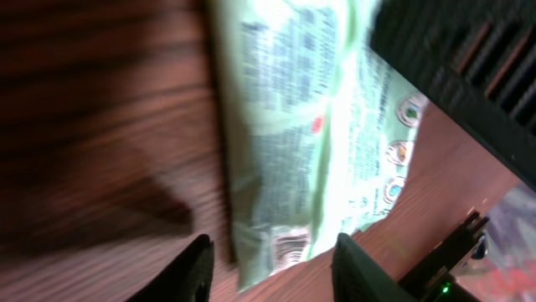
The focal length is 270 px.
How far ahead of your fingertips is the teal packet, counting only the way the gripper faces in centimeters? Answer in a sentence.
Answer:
To be level with the teal packet, the gripper must still advance 1.6 cm.
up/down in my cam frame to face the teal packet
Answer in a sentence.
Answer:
Judging by the wrist camera, the tool tip reaches alignment with the teal packet by moving up.
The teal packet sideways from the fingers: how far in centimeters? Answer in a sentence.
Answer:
Centering the tool tip on the teal packet calls for a sideways translation of 1.9 cm right.
